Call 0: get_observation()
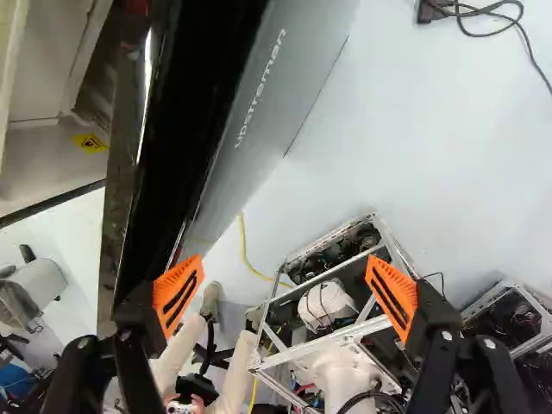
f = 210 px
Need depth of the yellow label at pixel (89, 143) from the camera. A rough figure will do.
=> Seen from the camera, the yellow label at pixel (89, 143) lies at a depth of 26 cm.
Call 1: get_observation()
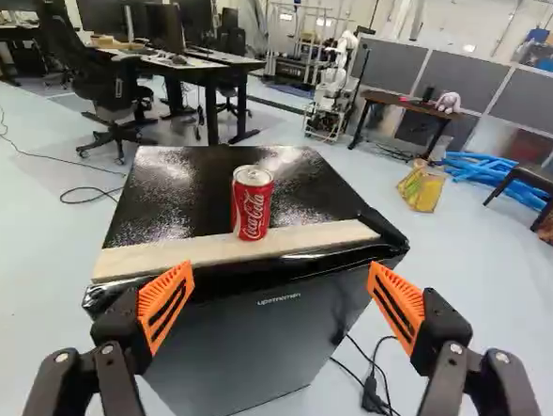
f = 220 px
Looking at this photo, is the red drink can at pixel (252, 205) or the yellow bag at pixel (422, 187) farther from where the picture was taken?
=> Of the red drink can at pixel (252, 205) and the yellow bag at pixel (422, 187), the camera is farther from the yellow bag.
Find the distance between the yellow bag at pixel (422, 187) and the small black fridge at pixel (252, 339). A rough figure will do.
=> The distance of the yellow bag at pixel (422, 187) from the small black fridge at pixel (252, 339) is about 203 cm.
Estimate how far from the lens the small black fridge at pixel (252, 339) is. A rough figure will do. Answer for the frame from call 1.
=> The z-distance from the camera to the small black fridge at pixel (252, 339) is 41 cm.
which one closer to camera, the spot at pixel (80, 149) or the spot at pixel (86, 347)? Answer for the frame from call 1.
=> Checking the spot at pixel (80, 149) against the spot at pixel (86, 347), the one with less depth is the spot at pixel (86, 347).
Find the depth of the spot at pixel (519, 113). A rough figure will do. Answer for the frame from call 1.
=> From where the picture was taken, the spot at pixel (519, 113) is about 252 cm away.
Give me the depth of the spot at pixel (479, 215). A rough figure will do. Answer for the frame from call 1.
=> Measured from the camera, the spot at pixel (479, 215) is 208 cm away.
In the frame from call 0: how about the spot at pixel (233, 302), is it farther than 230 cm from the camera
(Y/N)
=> N
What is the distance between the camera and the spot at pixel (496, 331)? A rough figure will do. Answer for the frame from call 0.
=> The estimated depth of the spot at pixel (496, 331) from the camera is 92 cm.
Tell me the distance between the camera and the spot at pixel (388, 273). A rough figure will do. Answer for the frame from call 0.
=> The photo places the spot at pixel (388, 273) at a depth of 15 cm.
